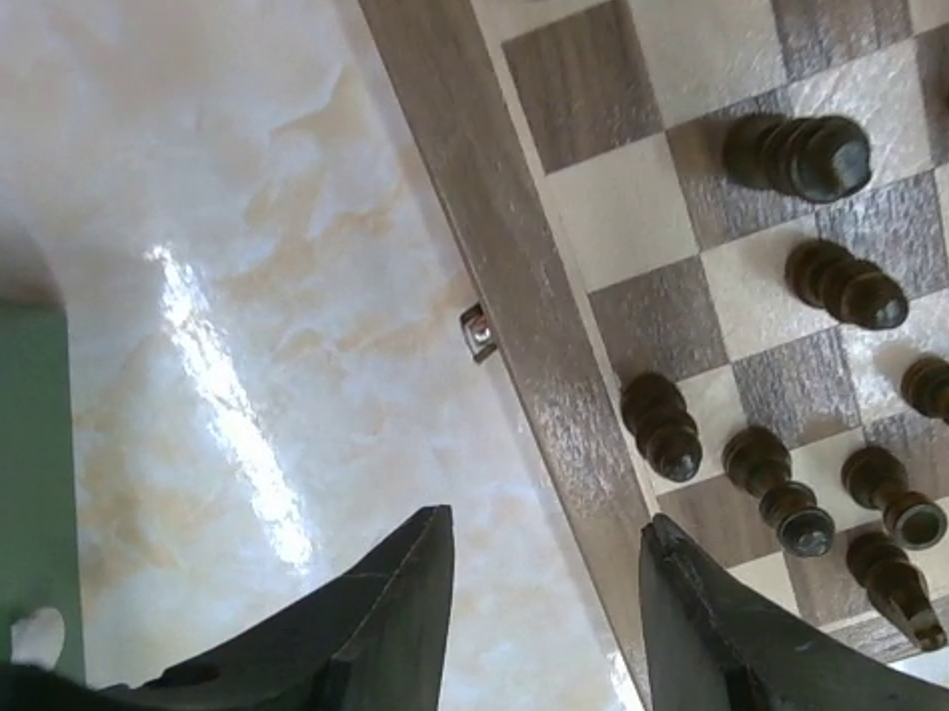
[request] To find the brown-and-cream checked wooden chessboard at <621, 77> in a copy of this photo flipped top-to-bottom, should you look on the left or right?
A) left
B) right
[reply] B) right
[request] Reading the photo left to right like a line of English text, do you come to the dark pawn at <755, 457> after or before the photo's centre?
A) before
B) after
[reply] B) after
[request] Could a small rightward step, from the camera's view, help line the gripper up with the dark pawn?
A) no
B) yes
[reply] B) yes
